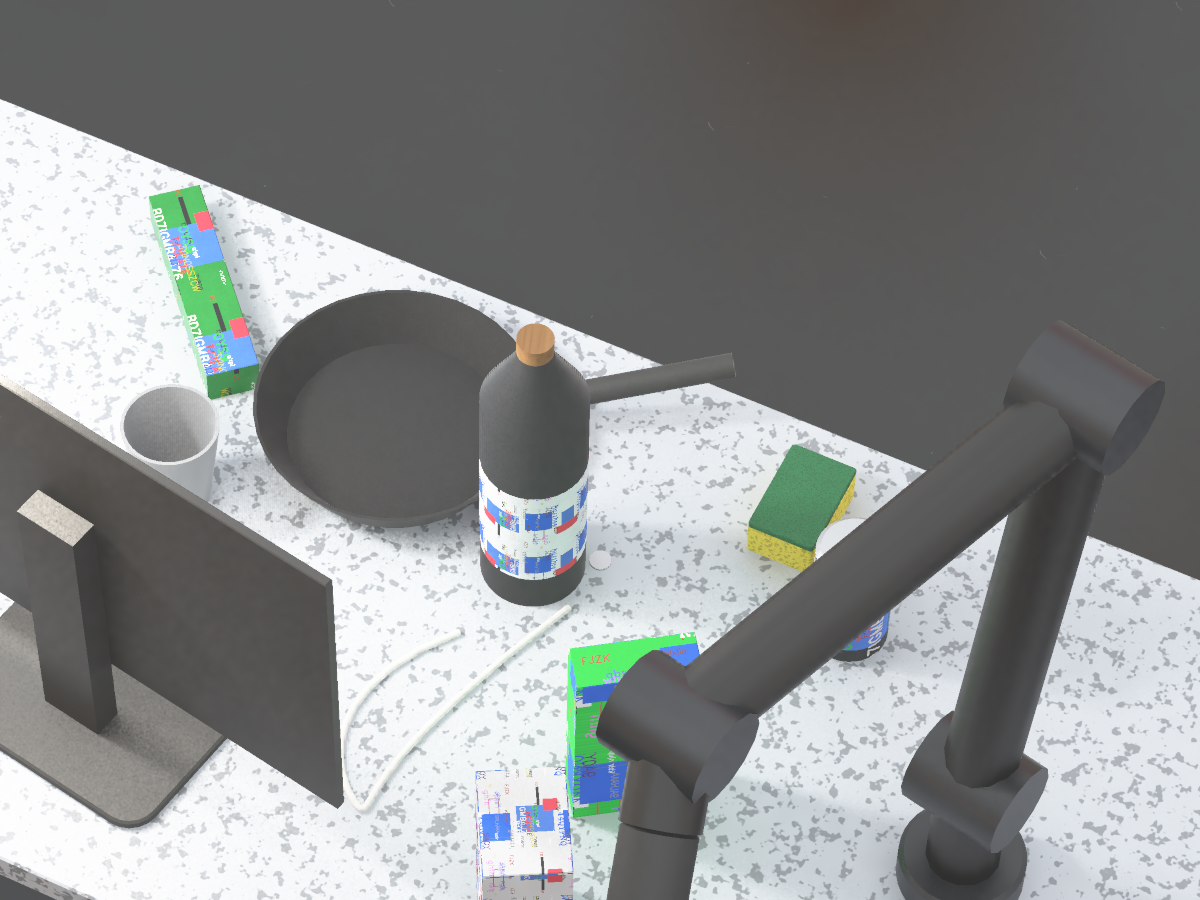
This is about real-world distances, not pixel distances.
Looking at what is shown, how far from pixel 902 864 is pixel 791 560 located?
0.313 meters

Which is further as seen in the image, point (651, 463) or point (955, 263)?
point (955, 263)

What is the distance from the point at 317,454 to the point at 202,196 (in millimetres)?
274

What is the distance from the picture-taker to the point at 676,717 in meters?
3.171

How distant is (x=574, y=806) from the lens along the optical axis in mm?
3674

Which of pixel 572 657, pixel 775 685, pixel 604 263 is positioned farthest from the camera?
pixel 604 263

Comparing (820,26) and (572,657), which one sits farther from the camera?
(820,26)

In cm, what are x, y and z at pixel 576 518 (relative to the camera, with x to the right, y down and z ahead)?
(-1.9, 5.5, 373.1)

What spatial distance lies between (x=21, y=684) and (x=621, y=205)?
4.183 ft

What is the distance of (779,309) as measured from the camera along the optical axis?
4.754 m

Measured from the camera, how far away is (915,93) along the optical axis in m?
4.925

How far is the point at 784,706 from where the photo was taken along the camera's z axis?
147.80 inches

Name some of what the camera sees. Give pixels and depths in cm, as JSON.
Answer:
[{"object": "bottle", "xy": [533, 472], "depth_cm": 364.9}, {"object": "pan", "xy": [402, 403], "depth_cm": 391.8}]

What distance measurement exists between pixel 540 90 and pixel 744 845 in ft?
4.708

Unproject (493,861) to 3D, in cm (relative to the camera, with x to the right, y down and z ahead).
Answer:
(-8.0, 30.9, 345.8)

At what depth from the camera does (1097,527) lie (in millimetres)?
4603

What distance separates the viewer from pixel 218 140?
4870 mm

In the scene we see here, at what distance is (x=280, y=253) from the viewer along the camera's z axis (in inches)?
158.05
